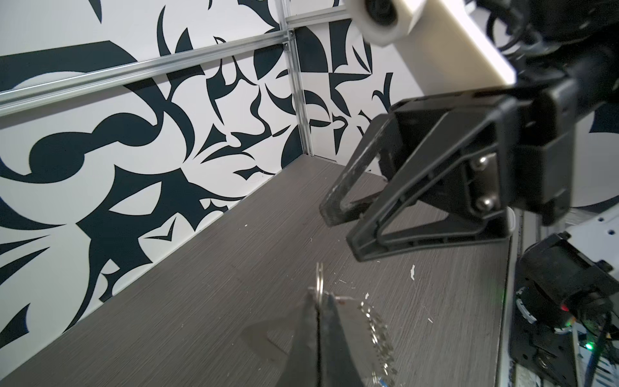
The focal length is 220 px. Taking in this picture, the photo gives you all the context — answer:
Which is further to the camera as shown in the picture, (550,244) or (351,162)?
(550,244)

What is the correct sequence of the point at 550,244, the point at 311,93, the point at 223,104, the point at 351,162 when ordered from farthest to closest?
the point at 311,93 > the point at 223,104 > the point at 550,244 > the point at 351,162

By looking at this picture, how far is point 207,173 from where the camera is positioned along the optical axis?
0.667m

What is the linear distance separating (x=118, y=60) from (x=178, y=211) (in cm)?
35.9

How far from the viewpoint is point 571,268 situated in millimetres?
286

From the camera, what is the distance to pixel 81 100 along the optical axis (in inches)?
16.93

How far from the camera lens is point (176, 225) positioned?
2.063 ft

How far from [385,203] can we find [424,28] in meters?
0.084

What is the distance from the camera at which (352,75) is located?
27.55 inches

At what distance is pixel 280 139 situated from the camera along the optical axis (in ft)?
2.837

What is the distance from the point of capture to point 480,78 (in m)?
0.111

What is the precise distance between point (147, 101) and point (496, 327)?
0.829 meters

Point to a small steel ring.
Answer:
(320, 278)

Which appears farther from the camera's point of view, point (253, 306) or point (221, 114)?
point (221, 114)

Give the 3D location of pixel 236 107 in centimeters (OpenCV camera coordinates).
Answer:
(-25.8, -23.3, 69.2)

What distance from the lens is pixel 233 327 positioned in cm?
42.7

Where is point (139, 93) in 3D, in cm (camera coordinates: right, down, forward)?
(-41.1, -19.6, 49.6)

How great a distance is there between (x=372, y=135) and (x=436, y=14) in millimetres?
66
